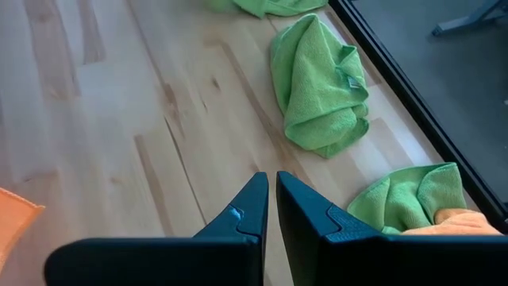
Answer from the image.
- What lateral and vertical jog brings the TCP onto the line toward the orange towel at 20,211? Tell me briefly.
- Roughly 227 mm to the left and 89 mm down.
- Does the end effector have to travel left to line up with the green towel at 321,94? Write 1 for yes and 0 for no.
- 0
- How much does the wrist need to advance for the fingertips to be even with the orange towel at 20,211? Tell me briefly.
- It's 103 mm.
- In the approach direction, what's the distance between the fingertips and the green towel at 321,94? Tell me briefly.
- About 246 mm along the axis.
